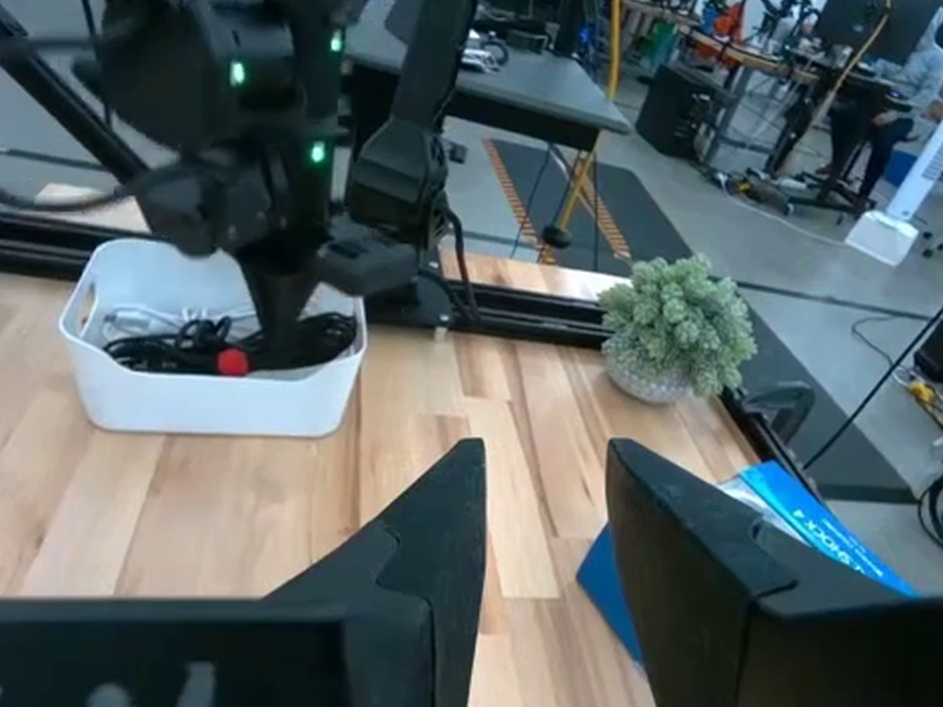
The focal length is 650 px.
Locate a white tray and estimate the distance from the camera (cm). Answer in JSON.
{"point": [218, 398], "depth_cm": 44}
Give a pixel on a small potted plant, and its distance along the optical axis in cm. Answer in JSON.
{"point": [678, 328], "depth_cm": 58}
